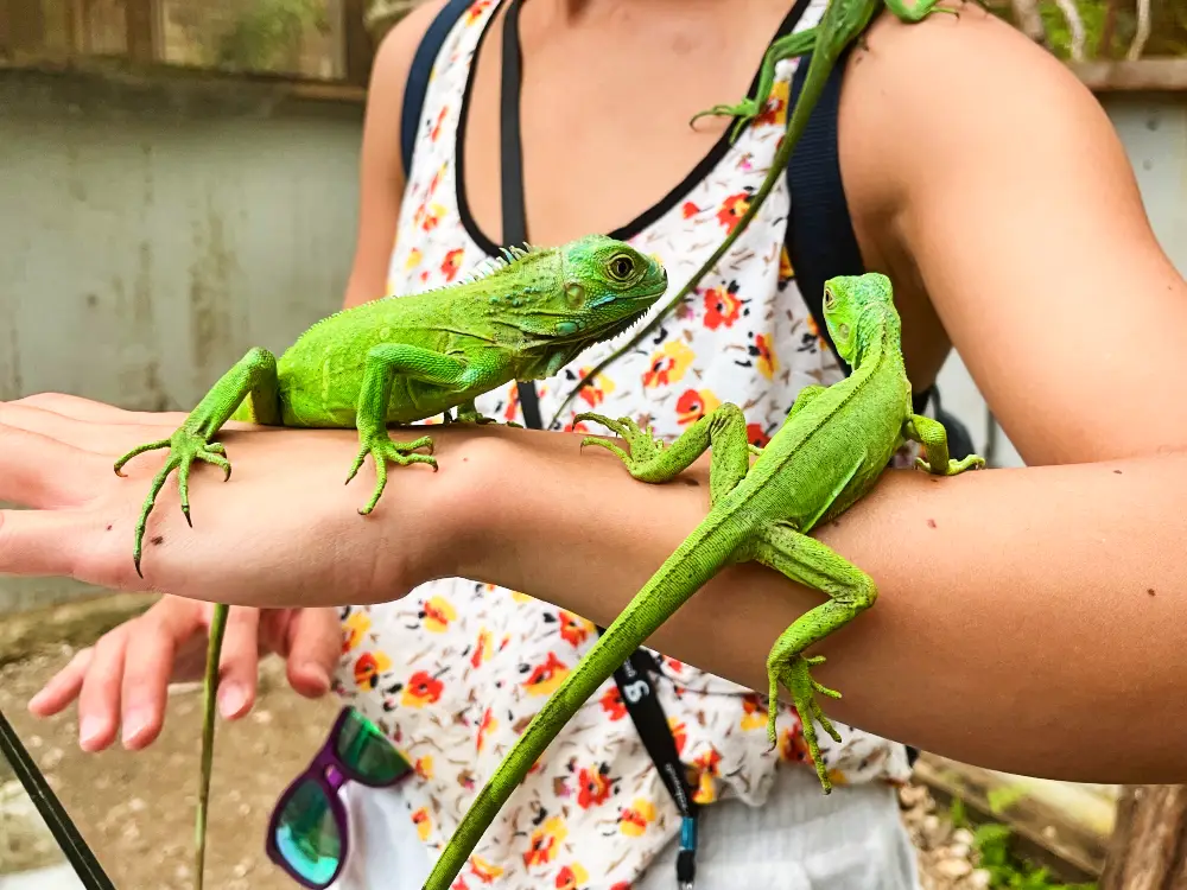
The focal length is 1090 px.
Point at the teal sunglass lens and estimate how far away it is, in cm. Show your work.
Position in the image: (369, 750)
Endpoints: (343, 724), (395, 779)
Size in the image = √((395 - 343)² + (779 - 724)²) = 76 px
Actual size ≈ 3.5 cm
Distance = focal length · actual size / size in the image = 1090 · 3.5 / 76 = 50.2 cm
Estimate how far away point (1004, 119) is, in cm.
38.7
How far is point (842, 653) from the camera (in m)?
0.322
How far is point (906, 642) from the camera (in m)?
0.315
